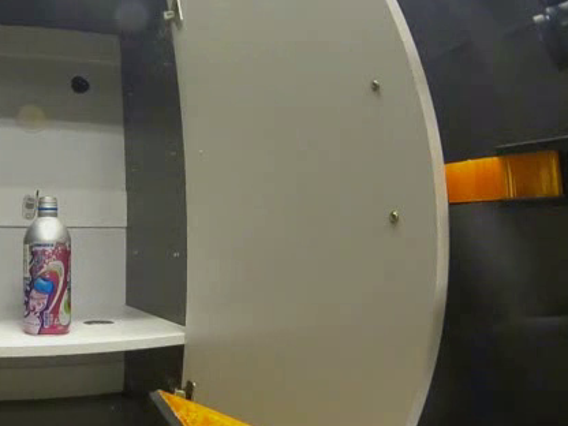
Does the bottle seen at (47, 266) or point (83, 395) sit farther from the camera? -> point (83, 395)
